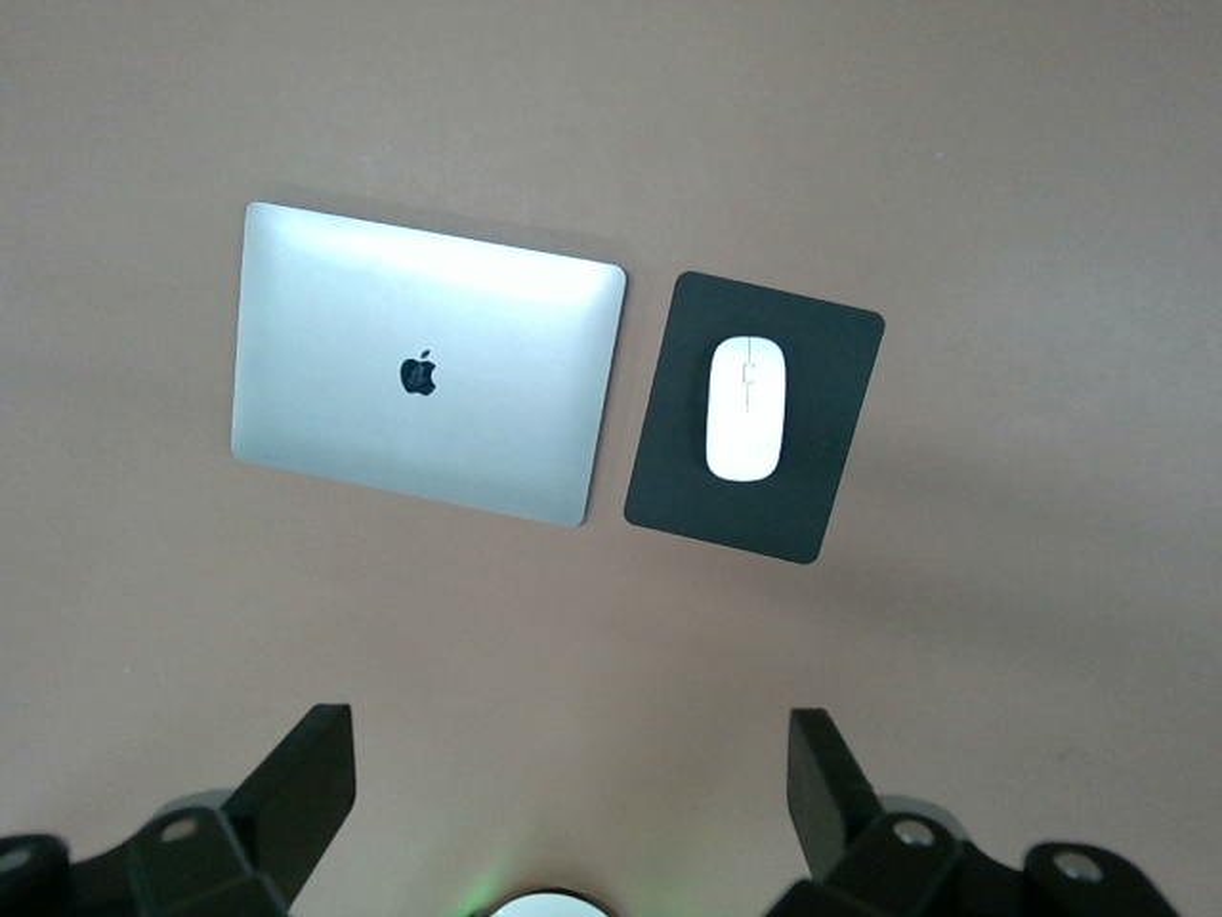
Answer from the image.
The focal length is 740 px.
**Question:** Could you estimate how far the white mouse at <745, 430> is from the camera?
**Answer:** Roughly 56.4cm from the viewpoint.

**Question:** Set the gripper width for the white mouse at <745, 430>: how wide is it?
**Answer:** I'd put it at 5.6cm.

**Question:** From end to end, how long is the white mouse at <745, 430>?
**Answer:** Maybe 11.0cm.

